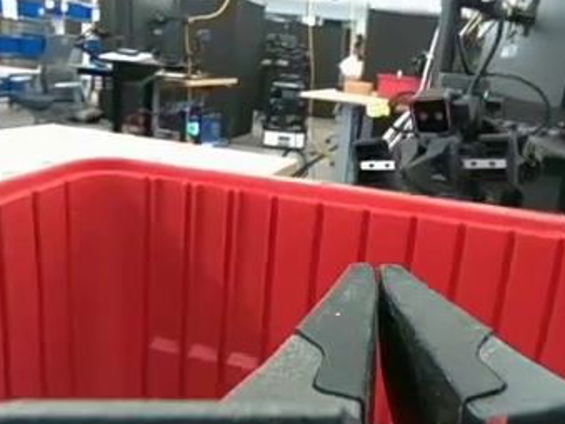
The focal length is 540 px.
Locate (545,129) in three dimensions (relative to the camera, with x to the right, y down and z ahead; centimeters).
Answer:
(72.4, -22.7, 141.7)

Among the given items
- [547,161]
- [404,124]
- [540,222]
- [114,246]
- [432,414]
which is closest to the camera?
[432,414]

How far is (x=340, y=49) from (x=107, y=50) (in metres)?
2.52

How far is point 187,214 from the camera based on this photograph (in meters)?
0.40

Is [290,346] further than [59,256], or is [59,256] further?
[59,256]

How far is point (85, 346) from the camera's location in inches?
15.76

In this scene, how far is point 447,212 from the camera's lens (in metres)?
0.34

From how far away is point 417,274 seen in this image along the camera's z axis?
0.35 m

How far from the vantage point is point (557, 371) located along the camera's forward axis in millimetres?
342

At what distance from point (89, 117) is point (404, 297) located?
551.8 centimetres

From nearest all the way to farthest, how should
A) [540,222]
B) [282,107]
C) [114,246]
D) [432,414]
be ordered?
1. [432,414]
2. [540,222]
3. [114,246]
4. [282,107]

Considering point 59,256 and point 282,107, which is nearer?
point 59,256

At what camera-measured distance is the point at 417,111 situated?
0.60m

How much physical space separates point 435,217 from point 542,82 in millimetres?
1282

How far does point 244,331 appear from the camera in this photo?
0.40 meters

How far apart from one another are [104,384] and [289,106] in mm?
5980

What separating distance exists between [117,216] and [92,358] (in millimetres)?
104

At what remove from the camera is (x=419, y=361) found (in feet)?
0.24

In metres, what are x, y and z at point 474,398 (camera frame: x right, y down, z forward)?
(0.021, 0.020, 0.057)

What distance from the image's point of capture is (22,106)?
5.22 metres

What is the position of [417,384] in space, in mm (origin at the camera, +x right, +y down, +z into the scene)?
(19, 24, 75)

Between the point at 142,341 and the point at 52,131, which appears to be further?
the point at 52,131

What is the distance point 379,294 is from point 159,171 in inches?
12.97
